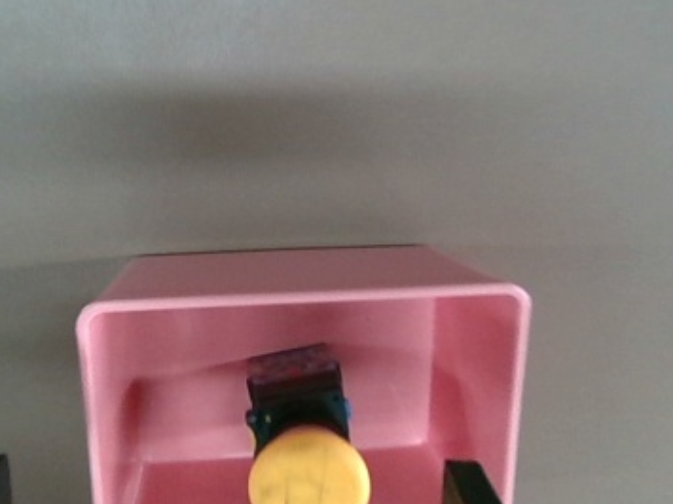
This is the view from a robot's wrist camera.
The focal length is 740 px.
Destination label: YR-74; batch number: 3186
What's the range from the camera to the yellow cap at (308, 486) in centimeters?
23.4
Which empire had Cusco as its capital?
The Inca Empire
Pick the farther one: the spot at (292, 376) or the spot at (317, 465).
spot at (292, 376)
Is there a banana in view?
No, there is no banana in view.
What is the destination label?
YR-74
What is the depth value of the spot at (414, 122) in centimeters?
29.0
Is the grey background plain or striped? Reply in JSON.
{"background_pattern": "plain"}
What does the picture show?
A dark object with a round yellow end sits in an open pink box against a plain grey surface.
